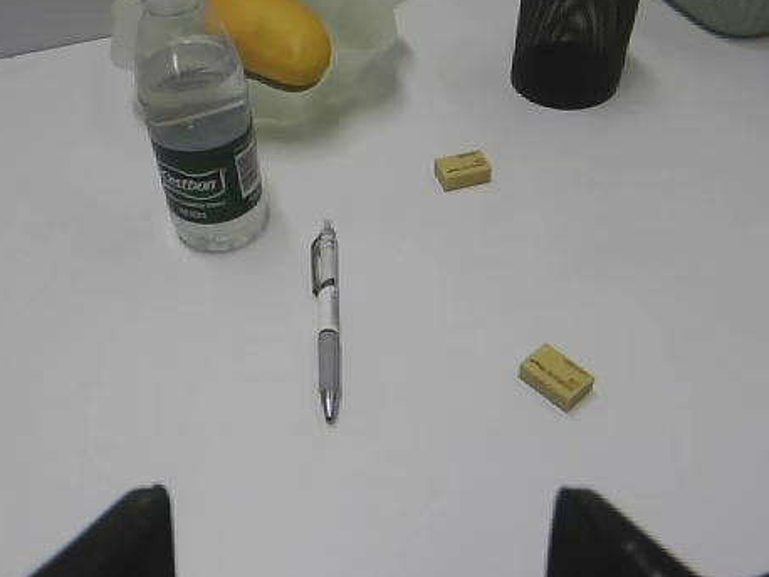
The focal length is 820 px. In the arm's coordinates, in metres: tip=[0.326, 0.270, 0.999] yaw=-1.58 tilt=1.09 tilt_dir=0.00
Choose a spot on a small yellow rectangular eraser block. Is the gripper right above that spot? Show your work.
Small yellow rectangular eraser block: pixel (564, 381)
Where the gripper would land: below the image
Offset right in the image ≈ 0.105 m
Offset up in the image ≈ 0.202 m
Image right, in the arm's axes = (cos(yaw), sin(yaw)) = (cos(-1.58), sin(-1.58)) = (-0.009, -1.000)
Image up, in the arm's axes = (-sin(yaw), cos(yaw)) = (1.000, -0.009)
Move = offset right × image right + offset up × image up = 0.105 × (-0.009, -1.000) + 0.202 × (1.000, -0.009) = (0.201, -0.107) m
Goal = tip + move = (0.326, 0.270) + (0.201, -0.107) = (0.527, 0.163) m
Length of the move = √(0.201² + (-0.107)²) = 0.228 m
Lined up (within 0.02 m)? 0.228 ≥ 0.02, so no
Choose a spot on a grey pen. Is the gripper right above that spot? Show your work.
Grey pen: pixel (326, 247)
Where the gripper would land: below the image
Offset right in the image ≈ -0.018 m
Offset up in the image ≈ 0.306 m
Image right, in the arm's axes = (cos(yaw), sin(yaw)) = (cos(-1.58), sin(-1.58)) = (-0.009, -1.000)
Image up, in the arm's axes = (-sin(yaw), cos(yaw)) = (1.000, -0.009)
Move = offset right × image right + offset up × image up = -0.018 × (-0.009, -1.000) + 0.306 × (1.000, -0.009) = (0.306, 0.015) m
Goal = tip + move = (0.326, 0.270) + (0.306, 0.015) = (0.632, 0.285) m
Length of the move = √(0.306² + 0.015²) = 0.306 m
Lined up (within 0.02 m)? 0.306 ≥ 0.02, so no
